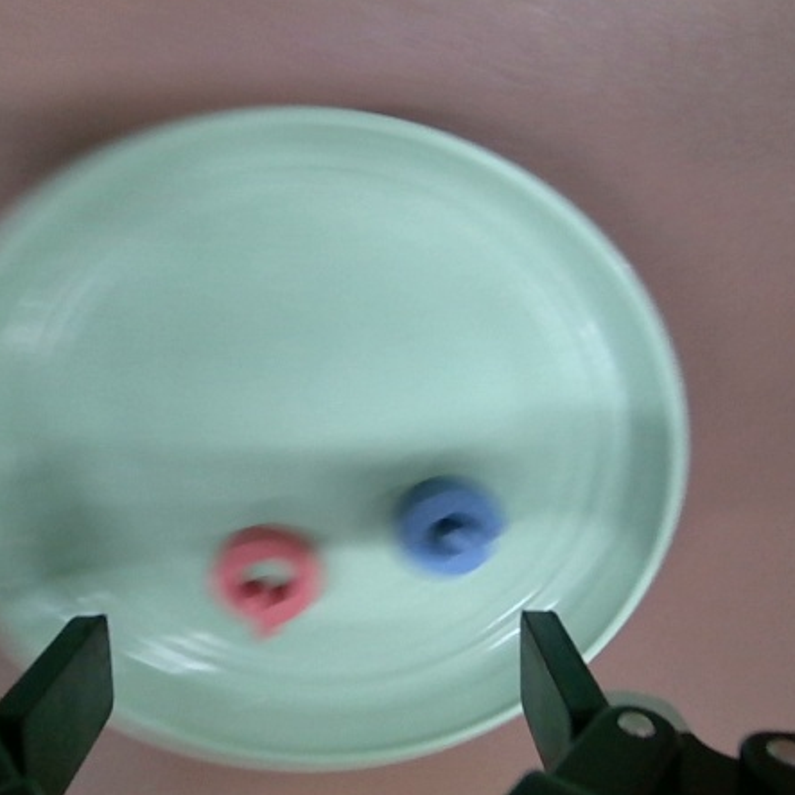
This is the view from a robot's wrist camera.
If the blue letter at (447,523) were slid straight toward the pink letter at (264,576), would it move right or left across the image?
=> Left
If a gripper meant to grasp the rightmost of the blue letter at (447,523) or the pink letter at (264,576) in the image slipped onto the other one, which did it end up grasping?
=> The pink letter
